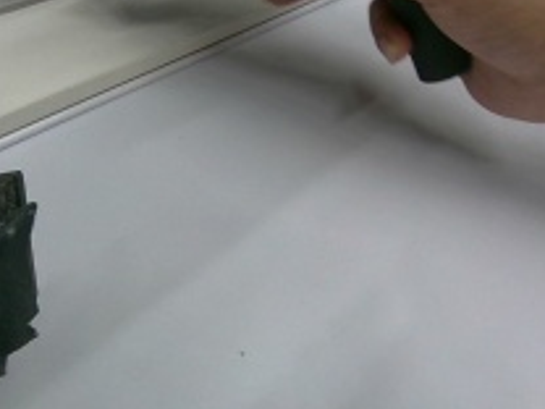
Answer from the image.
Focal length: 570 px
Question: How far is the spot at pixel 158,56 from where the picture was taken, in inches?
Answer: About 9.7 in.

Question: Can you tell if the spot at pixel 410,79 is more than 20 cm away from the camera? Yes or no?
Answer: Yes.

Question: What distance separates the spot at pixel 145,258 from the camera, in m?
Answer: About 0.186 m.

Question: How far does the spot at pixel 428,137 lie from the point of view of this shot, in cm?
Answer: About 26.5 cm.

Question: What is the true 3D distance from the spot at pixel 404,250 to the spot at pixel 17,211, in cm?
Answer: About 15.9 cm.

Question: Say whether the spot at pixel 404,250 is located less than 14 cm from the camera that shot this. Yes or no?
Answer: No.

